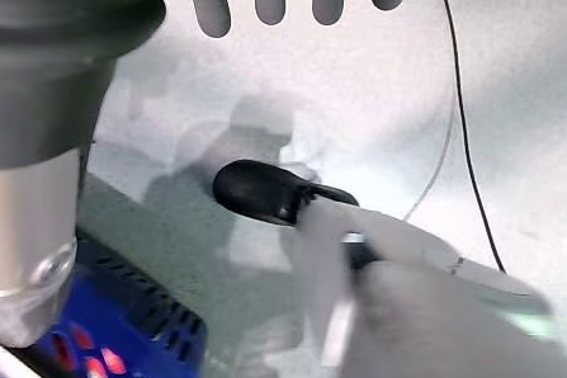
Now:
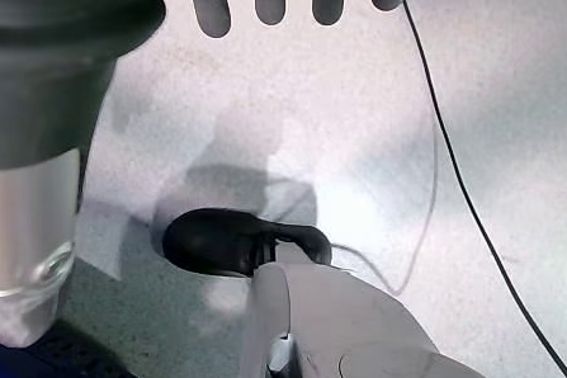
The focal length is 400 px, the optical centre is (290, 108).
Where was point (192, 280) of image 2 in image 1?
[235, 229]
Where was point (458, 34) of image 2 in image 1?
[494, 21]
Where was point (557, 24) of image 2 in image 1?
out of view
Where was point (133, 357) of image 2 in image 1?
[181, 292]
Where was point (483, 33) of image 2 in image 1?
[519, 21]
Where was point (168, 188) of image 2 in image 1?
[216, 148]
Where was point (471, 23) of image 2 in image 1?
[507, 11]
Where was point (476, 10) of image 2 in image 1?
out of view
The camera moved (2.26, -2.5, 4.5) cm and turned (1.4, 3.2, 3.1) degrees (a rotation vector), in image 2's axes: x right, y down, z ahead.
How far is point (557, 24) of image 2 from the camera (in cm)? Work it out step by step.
In image 1: out of view, so can't triangulate
Depth by eye ≈ 55.9 cm
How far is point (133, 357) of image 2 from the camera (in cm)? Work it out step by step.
In image 1: (181, 292)
Lens distortion: small
Corrected for the turn = (181, 292) rotated by (-1.4, -3.2, -3.1) degrees = (166, 314)
Disparity in y = 314 − 357 = -43 px
Pixels from centre = 314 − 108 = 206 px
Depth = (focal length × move down − pixels from centre × move ahead) ÷ disparity = (400 × (-2.5) − 206 × 4.5) ÷ (-43) = (-1000 − 927) ÷ (-43) = -1927 ÷ (-43) = 44.8 cm
